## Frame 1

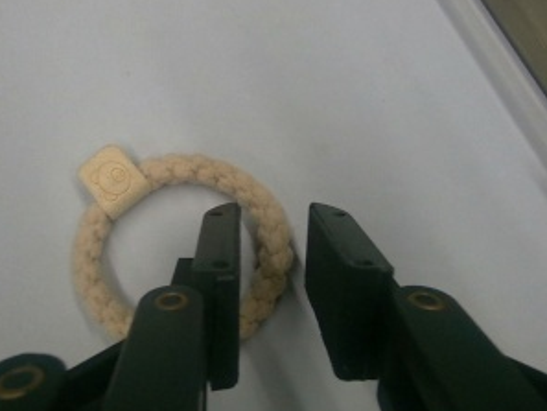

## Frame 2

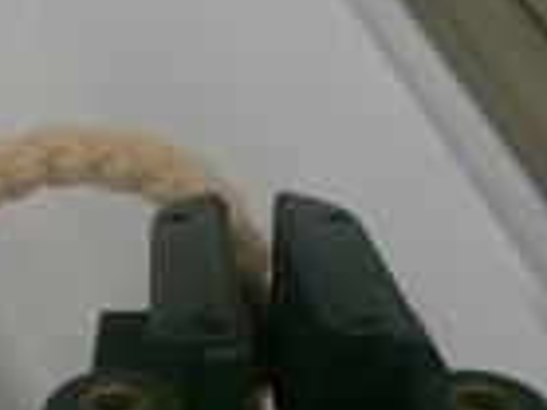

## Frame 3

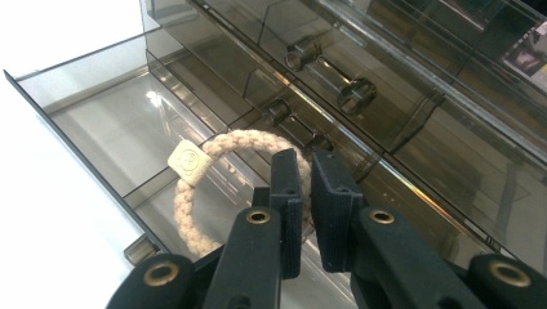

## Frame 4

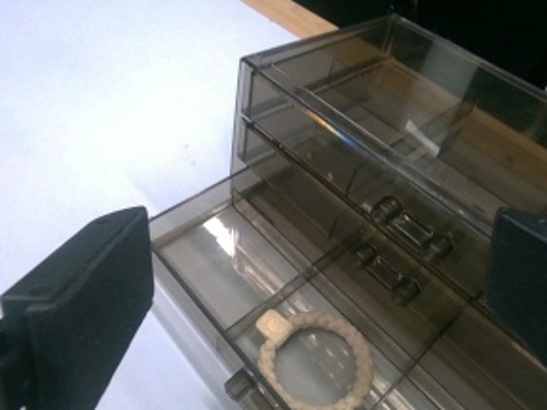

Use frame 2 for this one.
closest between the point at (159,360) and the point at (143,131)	point at (159,360)
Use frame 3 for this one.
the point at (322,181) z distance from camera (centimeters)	8.1
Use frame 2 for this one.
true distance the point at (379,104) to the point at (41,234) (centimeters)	8.5
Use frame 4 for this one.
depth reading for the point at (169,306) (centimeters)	22.3
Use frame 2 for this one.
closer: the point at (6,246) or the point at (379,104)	point at (6,246)
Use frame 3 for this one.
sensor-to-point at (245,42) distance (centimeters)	12.4
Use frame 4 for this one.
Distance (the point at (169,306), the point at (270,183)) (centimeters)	8.8
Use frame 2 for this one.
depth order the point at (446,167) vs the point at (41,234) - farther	point at (446,167)
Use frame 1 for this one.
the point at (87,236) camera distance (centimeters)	10.4
